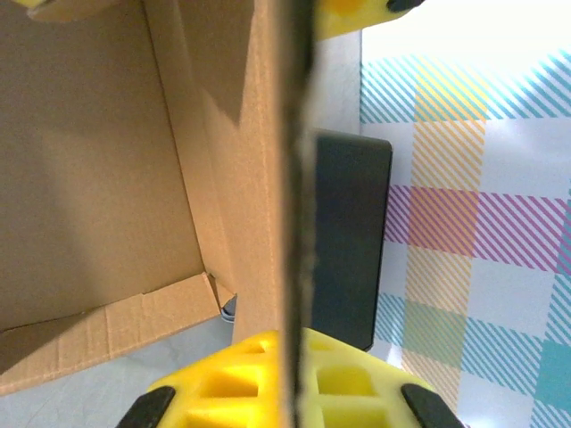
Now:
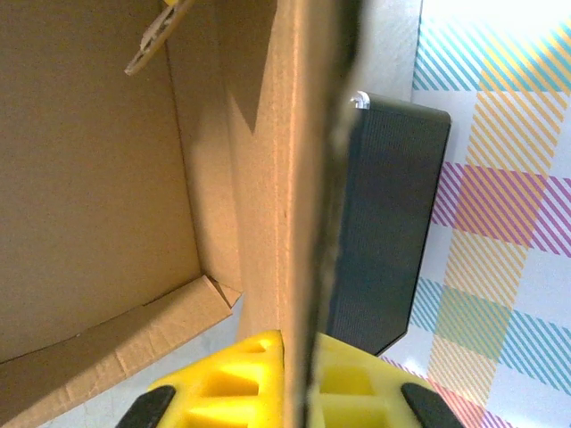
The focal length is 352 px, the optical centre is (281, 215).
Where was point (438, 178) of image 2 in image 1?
[387, 199]
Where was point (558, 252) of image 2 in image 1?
[497, 260]
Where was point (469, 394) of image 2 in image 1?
hidden
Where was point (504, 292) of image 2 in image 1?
[458, 301]
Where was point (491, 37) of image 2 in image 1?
[419, 78]
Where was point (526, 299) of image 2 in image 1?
[477, 305]
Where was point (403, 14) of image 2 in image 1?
[345, 61]
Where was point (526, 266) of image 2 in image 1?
[473, 274]
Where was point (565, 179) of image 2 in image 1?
[493, 194]
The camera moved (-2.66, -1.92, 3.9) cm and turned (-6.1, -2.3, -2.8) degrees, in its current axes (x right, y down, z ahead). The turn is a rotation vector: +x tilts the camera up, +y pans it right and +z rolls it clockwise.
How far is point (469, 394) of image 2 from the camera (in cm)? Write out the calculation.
Match in image 1: hidden, so can't triangulate
Depth by eye ≈ 51.8 cm
